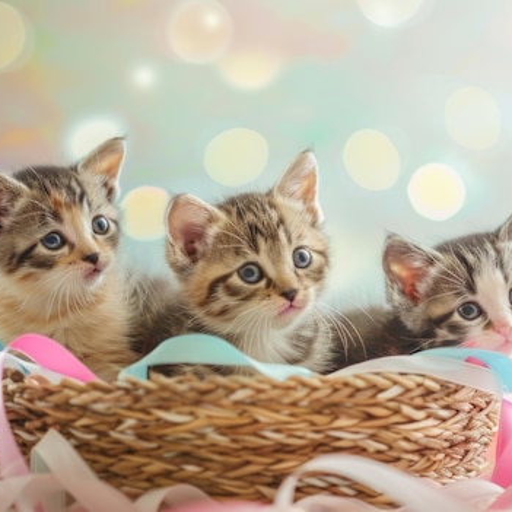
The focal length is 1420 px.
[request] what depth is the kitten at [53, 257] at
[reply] Roughly 759 mm.
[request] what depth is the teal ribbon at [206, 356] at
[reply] Roughly 688 mm.
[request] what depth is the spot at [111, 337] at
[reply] Roughly 784 mm.
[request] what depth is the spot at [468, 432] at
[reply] Roughly 755 mm.
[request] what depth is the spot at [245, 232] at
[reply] Roughly 775 mm.
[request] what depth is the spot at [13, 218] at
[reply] Roughly 759 mm.
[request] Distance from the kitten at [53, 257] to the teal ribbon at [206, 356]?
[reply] Roughly 125 mm.
